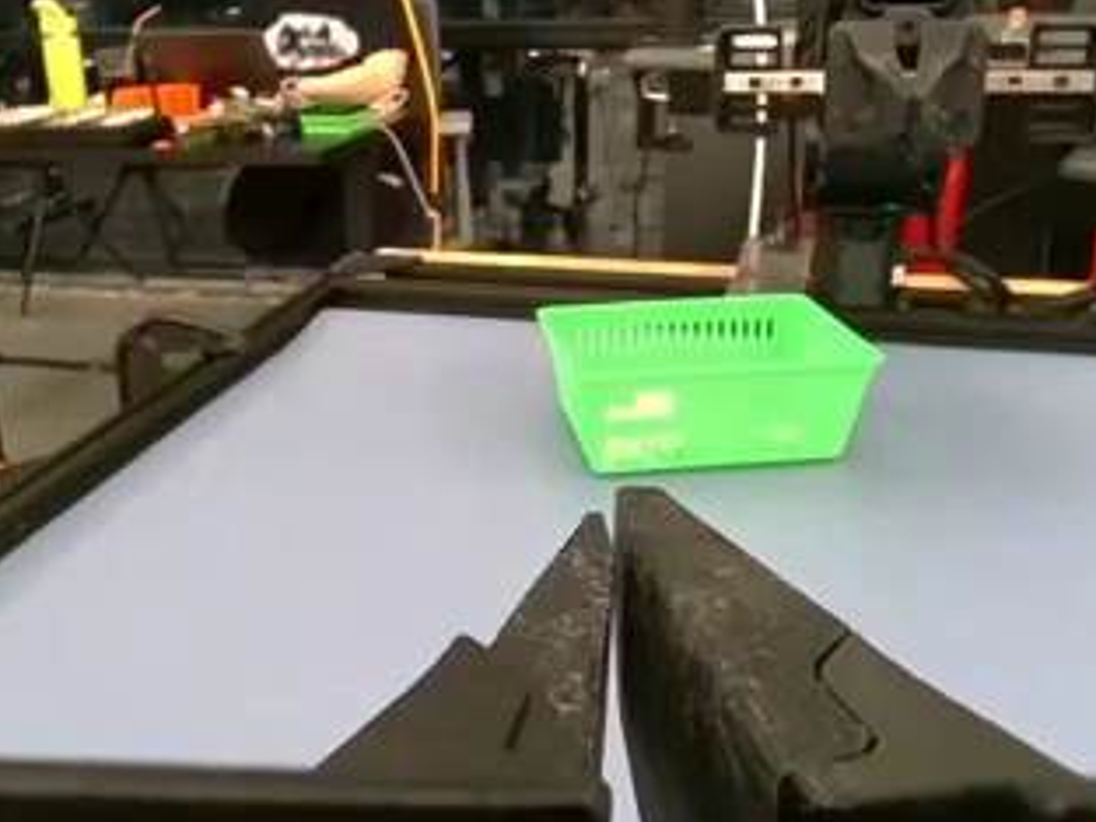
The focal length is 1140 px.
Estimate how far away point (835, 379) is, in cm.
53.5
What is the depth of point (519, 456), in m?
0.574
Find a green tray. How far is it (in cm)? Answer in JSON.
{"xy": [698, 379], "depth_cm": 52.8}
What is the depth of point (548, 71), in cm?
342.8
